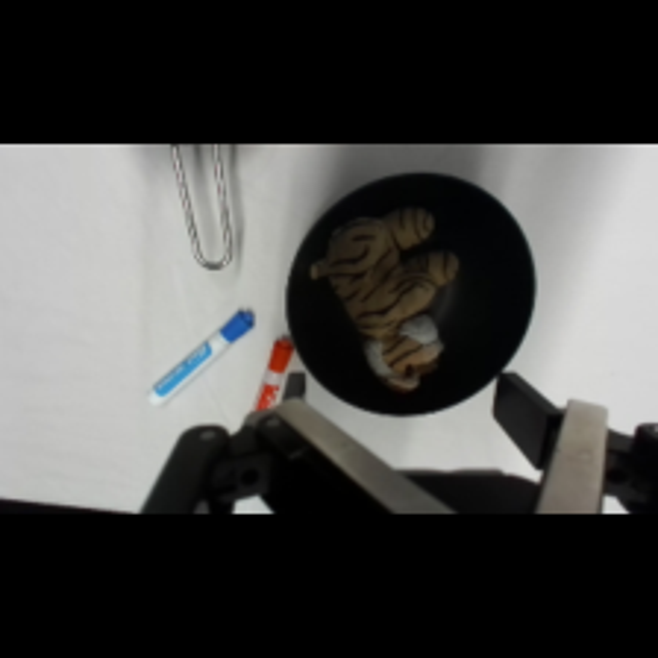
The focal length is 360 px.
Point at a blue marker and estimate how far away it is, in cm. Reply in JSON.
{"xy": [218, 345], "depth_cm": 31.3}
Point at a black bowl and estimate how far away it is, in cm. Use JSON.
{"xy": [483, 318], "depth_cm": 29.2}
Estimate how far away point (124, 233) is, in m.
0.30
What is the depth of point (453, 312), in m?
0.31
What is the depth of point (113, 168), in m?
0.28
